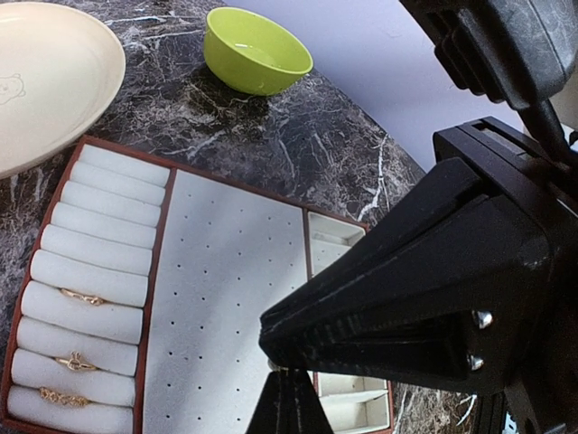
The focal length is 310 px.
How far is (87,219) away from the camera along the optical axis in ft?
0.438

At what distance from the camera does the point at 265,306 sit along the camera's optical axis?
16.1 centimetres

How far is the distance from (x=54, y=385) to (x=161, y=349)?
0.052m

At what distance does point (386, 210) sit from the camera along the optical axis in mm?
310

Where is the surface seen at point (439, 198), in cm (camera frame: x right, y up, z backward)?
(4.1, 0.5, -7.3)

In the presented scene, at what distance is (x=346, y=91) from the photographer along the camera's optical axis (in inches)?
18.46

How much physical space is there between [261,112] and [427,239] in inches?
9.71

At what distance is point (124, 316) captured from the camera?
121 mm

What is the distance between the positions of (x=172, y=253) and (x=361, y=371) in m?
0.106

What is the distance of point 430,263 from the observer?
0.062 m

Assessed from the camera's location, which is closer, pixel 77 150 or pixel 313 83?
pixel 77 150

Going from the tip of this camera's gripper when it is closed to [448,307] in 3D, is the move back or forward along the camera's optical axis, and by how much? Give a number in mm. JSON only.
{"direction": "back", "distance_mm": 34}

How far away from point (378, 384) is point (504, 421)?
260 millimetres

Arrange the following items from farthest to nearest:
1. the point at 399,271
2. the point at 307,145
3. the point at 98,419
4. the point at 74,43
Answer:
1. the point at 307,145
2. the point at 74,43
3. the point at 98,419
4. the point at 399,271

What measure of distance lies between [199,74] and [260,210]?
0.165 metres

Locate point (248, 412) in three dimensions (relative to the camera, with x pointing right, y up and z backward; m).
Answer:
(-0.015, -0.091, -0.126)

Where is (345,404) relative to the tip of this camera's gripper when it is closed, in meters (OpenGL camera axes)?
(0.037, -0.061, -0.073)

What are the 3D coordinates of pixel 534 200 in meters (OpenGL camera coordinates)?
(0.057, 0.004, -0.054)

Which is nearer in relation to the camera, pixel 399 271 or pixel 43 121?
pixel 399 271

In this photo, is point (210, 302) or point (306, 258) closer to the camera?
point (210, 302)

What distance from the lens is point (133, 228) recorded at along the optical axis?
145 mm

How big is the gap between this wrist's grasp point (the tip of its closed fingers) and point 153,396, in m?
0.063

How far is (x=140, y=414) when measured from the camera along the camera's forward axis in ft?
0.338

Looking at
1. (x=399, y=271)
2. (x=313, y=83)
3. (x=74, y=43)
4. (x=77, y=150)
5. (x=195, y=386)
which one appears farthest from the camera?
(x=313, y=83)

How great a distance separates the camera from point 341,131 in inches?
13.49

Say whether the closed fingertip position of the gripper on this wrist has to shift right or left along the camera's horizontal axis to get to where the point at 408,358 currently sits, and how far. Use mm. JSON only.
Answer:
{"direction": "right", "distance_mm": 37}

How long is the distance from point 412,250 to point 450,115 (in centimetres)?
44.2
